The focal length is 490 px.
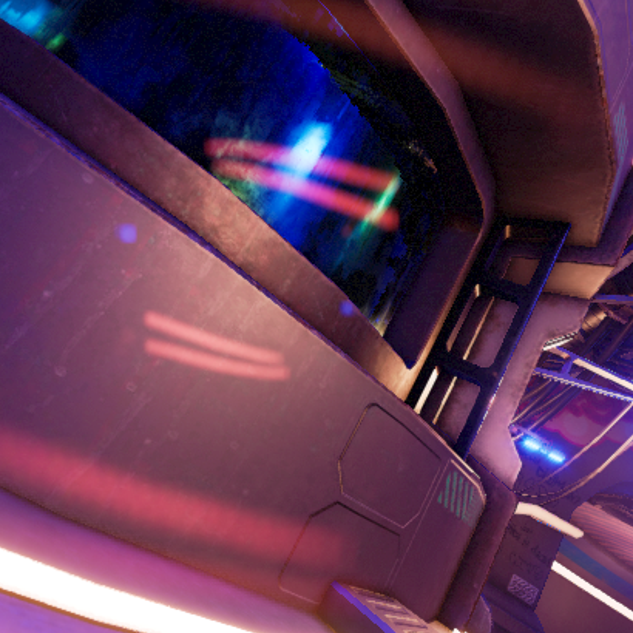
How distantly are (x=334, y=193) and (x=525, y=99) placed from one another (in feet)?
3.32

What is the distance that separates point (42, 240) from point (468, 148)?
223cm

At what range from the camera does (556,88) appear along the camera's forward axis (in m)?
2.31

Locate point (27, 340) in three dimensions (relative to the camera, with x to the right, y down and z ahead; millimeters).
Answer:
(-607, 50, 971)

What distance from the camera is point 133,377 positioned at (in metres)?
1.08

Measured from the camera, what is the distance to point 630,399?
644cm

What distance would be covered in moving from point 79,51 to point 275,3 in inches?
33.3

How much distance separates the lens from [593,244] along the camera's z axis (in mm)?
3283

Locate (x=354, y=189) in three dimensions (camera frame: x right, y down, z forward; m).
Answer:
(0.17, -0.61, 2.34)

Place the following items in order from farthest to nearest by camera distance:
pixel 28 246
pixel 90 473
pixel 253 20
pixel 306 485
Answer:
pixel 253 20 > pixel 306 485 > pixel 90 473 > pixel 28 246

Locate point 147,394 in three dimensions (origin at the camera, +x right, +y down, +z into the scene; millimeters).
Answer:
(-387, 175, 1097)

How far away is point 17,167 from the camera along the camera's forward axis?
949 millimetres

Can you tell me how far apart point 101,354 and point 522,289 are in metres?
2.59

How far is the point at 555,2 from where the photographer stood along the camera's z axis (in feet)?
6.48

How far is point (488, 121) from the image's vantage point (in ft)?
8.36

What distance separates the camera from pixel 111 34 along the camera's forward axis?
1.69 metres

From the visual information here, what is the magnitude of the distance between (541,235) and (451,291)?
0.72 meters

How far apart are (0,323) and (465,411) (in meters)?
3.14

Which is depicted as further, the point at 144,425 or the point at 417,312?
the point at 417,312

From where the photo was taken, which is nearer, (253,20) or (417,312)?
(253,20)

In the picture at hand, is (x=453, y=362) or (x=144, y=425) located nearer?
(x=144, y=425)

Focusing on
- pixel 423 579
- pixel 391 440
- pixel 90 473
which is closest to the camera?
pixel 90 473

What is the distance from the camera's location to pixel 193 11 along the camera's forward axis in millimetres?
1814
